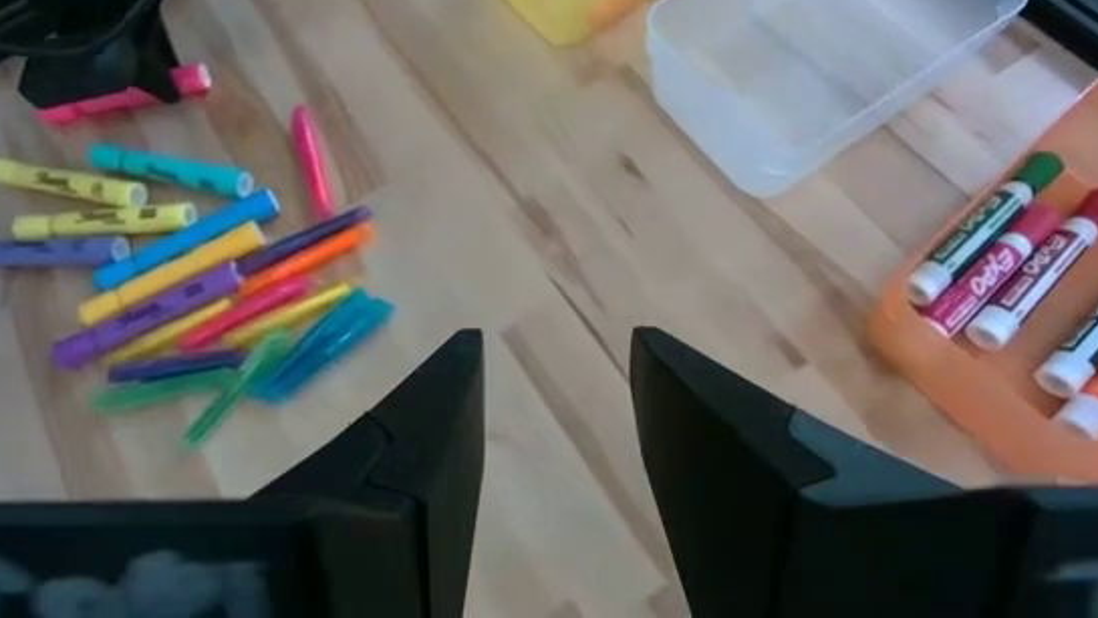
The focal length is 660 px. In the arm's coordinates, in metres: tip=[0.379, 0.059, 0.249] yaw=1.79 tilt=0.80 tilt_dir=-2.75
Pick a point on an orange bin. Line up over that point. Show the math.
Orange bin: at (976, 383)
Where the gripper would land: (610, 489)
Offset right in the image: about 0.166 m
Offset up in the image: about 0.040 m
Image right, in the arm's axes = (cos(yaw), sin(yaw)) = (cos(1.79), sin(1.79)) = (-0.217, 0.976)
Image up, in the arm's axes = (-sin(yaw), cos(yaw)) = (-0.976, -0.217)
Move = offset right * image right + offset up * image up = 0.166 * (-0.217, 0.976) + 0.040 * (-0.976, -0.217) = (-0.075, 0.153) m
Goal = tip + move = (0.379, 0.059) + (-0.075, 0.153) = (0.304, 0.212) m
Distance to move = sqrt((-0.075)^2 + 0.153^2) = 0.170 m
Lined up before moving (within 0.02 m)? 0.170 >= 0.02, so no
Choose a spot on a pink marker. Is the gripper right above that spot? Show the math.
Pink marker: at (192, 75)
Where the gripper would land: (610, 489)
Offset right in the image: about -0.277 m
Offset up in the image: about 0.275 m
Image right, in the arm's axes = (cos(yaw), sin(yaw)) = (cos(1.79), sin(1.79)) = (-0.217, 0.976)
Image up, in the arm's axes = (-sin(yaw), cos(yaw)) = (-0.976, -0.217)
Move = offset right * image right + offset up * image up = -0.277 * (-0.217, 0.976) + 0.275 * (-0.976, -0.217) = (-0.208, -0.330) m
Goal = tip + move = (0.379, 0.059) + (-0.208, -0.330) = (0.171, -0.271) m
Distance to move = sqrt((-0.208)^2 + (-0.330)^2) = 0.390 m
Lined up (within 0.02 m)? 0.390 >= 0.02, so no
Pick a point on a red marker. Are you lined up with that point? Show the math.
Red marker: at (970, 292)
Where the gripper would land: (610, 489)
Offset right in the image: about 0.193 m
Offset up in the image: about 0.095 m
Image right, in the arm's axes = (cos(yaw), sin(yaw)) = (cos(1.79), sin(1.79)) = (-0.217, 0.976)
Image up, in the arm's axes = (-sin(yaw), cos(yaw)) = (-0.976, -0.217)
Move = offset right * image right + offset up * image up = 0.193 * (-0.217, 0.976) + 0.095 * (-0.976, -0.217) = (-0.135, 0.168) m
Goal = tip + move = (0.379, 0.059) + (-0.135, 0.168) = (0.244, 0.227) m
Distance to move = sqrt((-0.135)^2 + 0.168^2) = 0.216 m
Lined up (within 0.02 m)? 0.216 >= 0.02, so no
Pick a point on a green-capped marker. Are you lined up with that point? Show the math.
Green-capped marker: at (966, 244)
Where the gripper would land: (610, 489)
Offset right in the image: about 0.198 m
Offset up in the image: about 0.123 m
Image right, in the arm's axes = (cos(yaw), sin(yaw)) = (cos(1.79), sin(1.79)) = (-0.217, 0.976)
Image up, in the arm's axes = (-sin(yaw), cos(yaw)) = (-0.976, -0.217)
Move = offset right * image right + offset up * image up = 0.198 * (-0.217, 0.976) + 0.123 * (-0.976, -0.217) = (-0.163, 0.167) m
Goal = tip + move = (0.379, 0.059) + (-0.163, 0.167) = (0.216, 0.226) m
Distance to move = sqrt((-0.163)^2 + 0.167^2) = 0.233 m
Lined up (within 0.02 m)? 0.233 >= 0.02, so no
